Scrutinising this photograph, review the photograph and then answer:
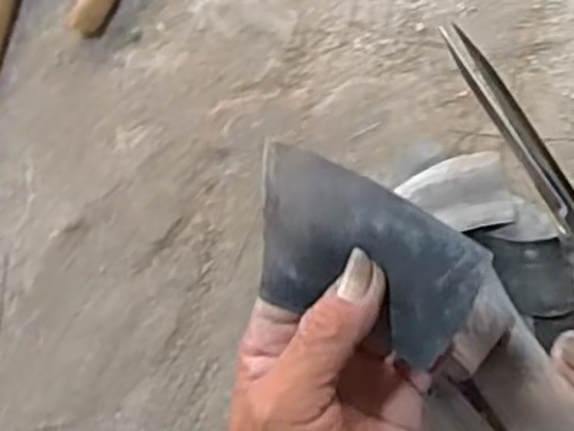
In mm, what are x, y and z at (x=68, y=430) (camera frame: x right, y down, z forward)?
(-198, 199, 795)

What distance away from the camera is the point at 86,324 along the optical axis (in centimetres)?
78.0

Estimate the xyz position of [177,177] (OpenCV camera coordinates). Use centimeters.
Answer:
(-9.7, -3.5, 77.0)

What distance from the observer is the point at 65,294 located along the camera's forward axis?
785 millimetres

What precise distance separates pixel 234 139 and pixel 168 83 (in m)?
0.087

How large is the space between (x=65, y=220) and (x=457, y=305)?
1.813ft

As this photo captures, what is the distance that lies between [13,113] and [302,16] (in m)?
0.295

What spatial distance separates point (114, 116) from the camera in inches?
31.12

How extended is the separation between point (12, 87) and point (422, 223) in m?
0.620

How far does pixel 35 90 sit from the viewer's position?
82.1cm

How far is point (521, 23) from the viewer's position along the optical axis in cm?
69.8

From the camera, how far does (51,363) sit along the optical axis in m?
0.795

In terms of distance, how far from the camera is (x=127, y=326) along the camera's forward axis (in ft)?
2.541

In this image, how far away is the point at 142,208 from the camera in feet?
2.546

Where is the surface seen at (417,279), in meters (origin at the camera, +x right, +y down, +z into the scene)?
(0.050, 0.025, 0.312)

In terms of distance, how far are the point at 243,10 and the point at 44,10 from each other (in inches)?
7.85

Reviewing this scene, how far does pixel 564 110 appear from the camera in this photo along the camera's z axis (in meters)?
0.678
